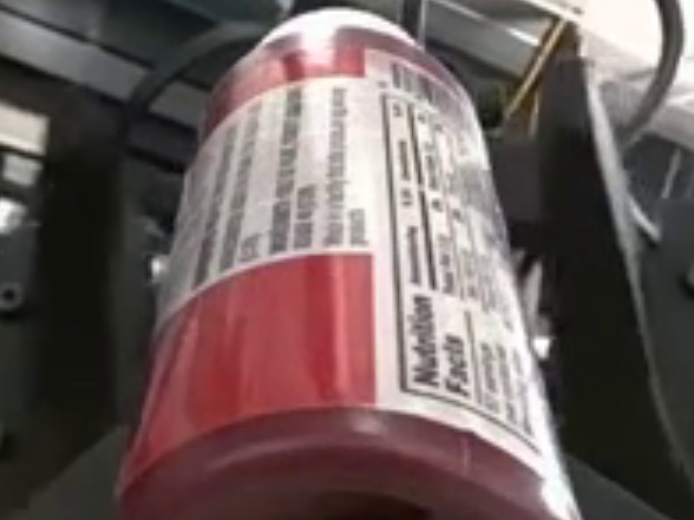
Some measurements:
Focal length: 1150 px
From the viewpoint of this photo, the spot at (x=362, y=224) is 96 mm away.
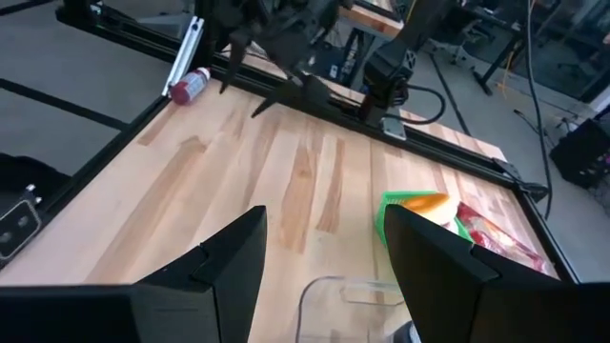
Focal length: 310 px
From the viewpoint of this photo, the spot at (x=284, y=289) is 354 mm away.
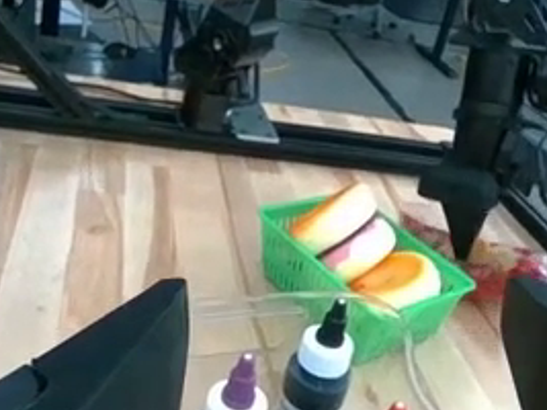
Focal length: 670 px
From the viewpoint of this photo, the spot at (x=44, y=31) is 2874 mm away.
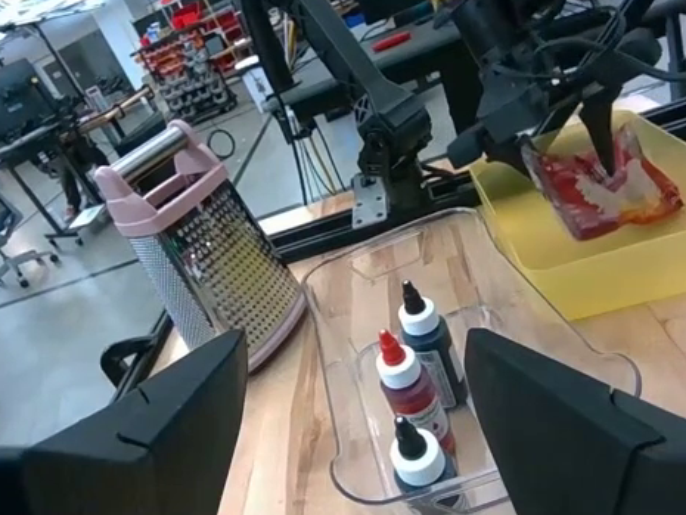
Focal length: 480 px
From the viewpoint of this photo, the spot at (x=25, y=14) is 4257 mm away.
